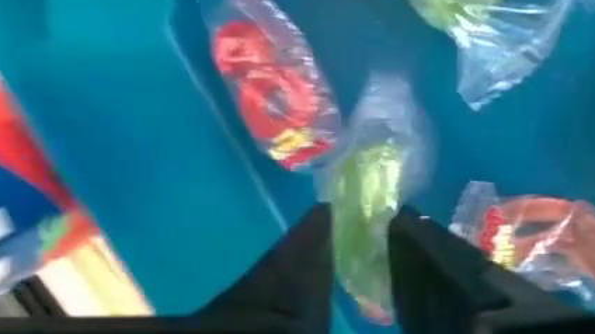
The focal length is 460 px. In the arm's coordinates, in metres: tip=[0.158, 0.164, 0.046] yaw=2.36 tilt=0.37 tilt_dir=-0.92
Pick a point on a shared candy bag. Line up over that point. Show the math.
Shared candy bag: pixel (547, 236)
Going straight down, the gripper lands at: (406, 155)
Gap right in the picture ≈ 0.046 m
Gap up in the picture ≈ -0.018 m
Picture right, in the arm's axes = (cos(yaw), sin(yaw)) = (cos(2.36), sin(2.36)) = (-0.710, 0.704)
Picture up, in the arm's axes = (-sin(yaw), cos(yaw)) = (-0.704, -0.710)
Move = gap right × picture right + gap up × picture up = 0.046 × (-0.710, 0.704) + (-0.018) × (-0.704, -0.710) = (-0.020, 0.045) m
New position = tip + move = (0.158, 0.164) + (-0.020, 0.045) = (0.138, 0.209) m
Distance to move = √((-0.020)² + 0.045²) = 0.049 m
Already lined up (within 0.02 m)? 0.049 ≥ 0.02, so no
